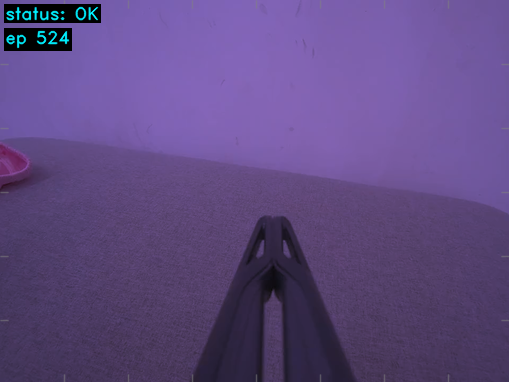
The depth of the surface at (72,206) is 35 centimetres.
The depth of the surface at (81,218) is 33 centimetres.
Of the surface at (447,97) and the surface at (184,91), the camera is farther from the surface at (184,91).
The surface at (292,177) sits 45 centimetres from the camera.
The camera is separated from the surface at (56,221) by 33 centimetres.
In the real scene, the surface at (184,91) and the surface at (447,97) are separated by 52 centimetres, point to point.
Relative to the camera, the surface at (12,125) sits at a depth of 78 centimetres.
